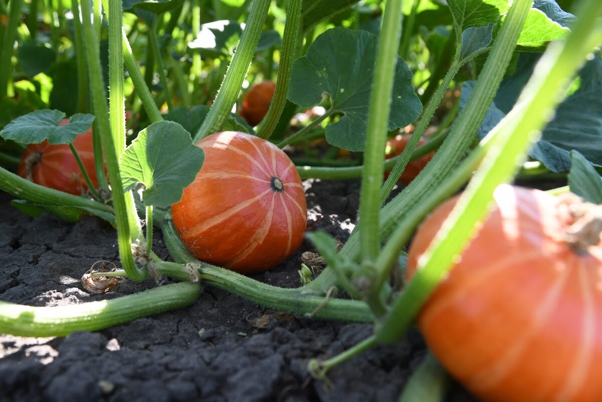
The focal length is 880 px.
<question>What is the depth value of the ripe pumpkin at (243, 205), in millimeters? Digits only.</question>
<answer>1101</answer>
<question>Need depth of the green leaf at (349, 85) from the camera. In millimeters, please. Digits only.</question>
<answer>1167</answer>
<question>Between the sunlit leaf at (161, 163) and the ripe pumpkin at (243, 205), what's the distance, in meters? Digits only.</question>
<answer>0.138</answer>
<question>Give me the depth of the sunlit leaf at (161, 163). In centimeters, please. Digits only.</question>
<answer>100.5</answer>
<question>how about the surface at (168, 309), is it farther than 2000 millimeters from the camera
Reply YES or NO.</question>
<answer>NO</answer>
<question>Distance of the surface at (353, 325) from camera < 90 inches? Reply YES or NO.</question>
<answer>YES</answer>
